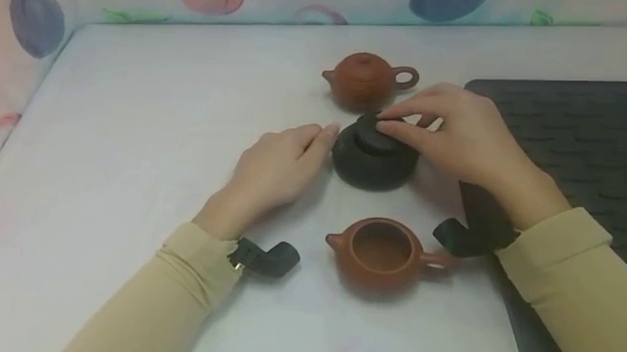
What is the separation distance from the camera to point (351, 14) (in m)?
0.676

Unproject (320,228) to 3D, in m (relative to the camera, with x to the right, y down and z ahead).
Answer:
(0.007, 0.060, 0.503)

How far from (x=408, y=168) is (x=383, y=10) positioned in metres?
0.293

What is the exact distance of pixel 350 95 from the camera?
1.900 ft

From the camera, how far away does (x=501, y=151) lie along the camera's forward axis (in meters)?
0.415

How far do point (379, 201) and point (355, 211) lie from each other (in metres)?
0.030

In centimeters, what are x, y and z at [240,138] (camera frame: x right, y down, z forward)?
(-8.7, -4.9, 56.5)

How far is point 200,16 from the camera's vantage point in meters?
0.685

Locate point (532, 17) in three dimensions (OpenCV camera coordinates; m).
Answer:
(0.306, -0.246, 0.668)

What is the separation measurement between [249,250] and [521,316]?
0.237m

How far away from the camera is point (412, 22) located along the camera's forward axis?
0.690m

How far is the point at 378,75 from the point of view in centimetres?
57.0

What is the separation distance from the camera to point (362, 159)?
1.660ft

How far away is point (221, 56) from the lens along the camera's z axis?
66.4cm

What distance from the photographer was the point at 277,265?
44.6 centimetres

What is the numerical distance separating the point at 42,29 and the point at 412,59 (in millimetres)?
509

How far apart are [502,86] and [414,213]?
23.3 centimetres
